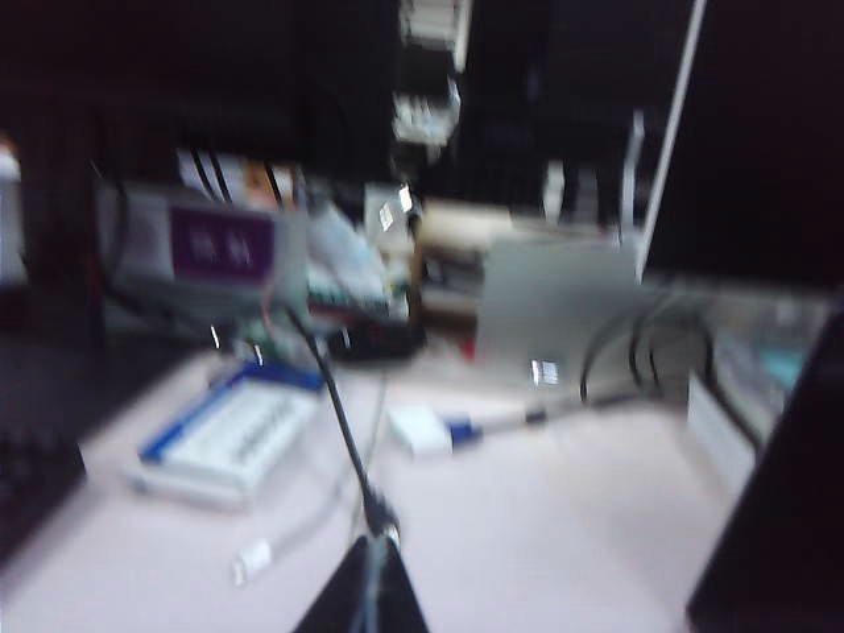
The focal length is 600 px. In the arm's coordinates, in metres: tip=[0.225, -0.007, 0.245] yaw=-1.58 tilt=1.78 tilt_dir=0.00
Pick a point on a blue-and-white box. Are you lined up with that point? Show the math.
Blue-and-white box: pixel (231, 437)
Spot straight below the gripper: below the image
Gap right in the image ≈ -0.139 m
Gap up in the image ≈ 0.355 m
Image right, in the arm's axes = (cos(yaw), sin(yaw)) = (cos(-1.58), sin(-1.58)) = (-0.009, -1.000)
Image up, in the arm's axes = (-sin(yaw), cos(yaw)) = (1.000, -0.009)
Move = gap right × image right + gap up × image up = -0.139 × (-0.009, -1.000) + 0.355 × (1.000, -0.009) = (0.356, 0.136) m
Target = tip + move = (0.225, -0.007) + (0.356, 0.136) = (0.581, 0.129) m
Distance to move = √(0.356² + 0.136²) = 0.381 m
Lined up (within 0.02 m)? 0.381 ≥ 0.02, so no
